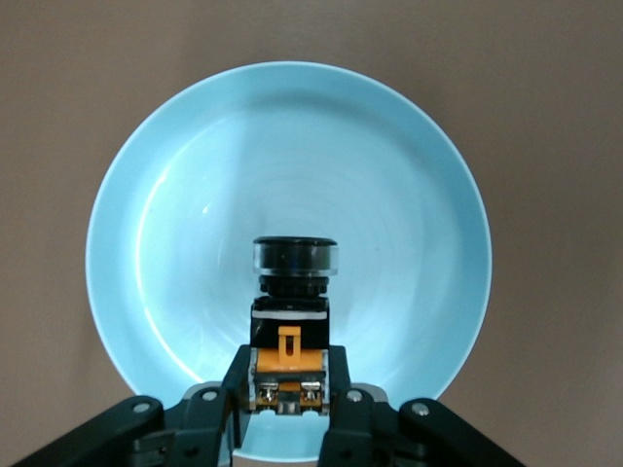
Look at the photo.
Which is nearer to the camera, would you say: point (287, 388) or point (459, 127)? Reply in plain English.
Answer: Closer: point (287, 388)
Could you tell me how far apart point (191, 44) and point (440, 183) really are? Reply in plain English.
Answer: approx 13.7 centimeters
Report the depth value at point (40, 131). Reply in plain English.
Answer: I'd estimate 18.1 centimeters.
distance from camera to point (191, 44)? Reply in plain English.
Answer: 18.1 centimeters, roughly.
